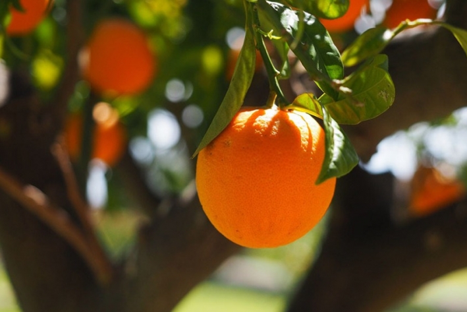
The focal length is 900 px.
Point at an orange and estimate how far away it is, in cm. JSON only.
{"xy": [265, 177], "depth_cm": 47.3}
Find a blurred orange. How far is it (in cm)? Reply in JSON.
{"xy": [118, 59], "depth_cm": 86.1}
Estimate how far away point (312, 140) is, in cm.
48.0
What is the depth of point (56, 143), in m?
0.861
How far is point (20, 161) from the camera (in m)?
0.844
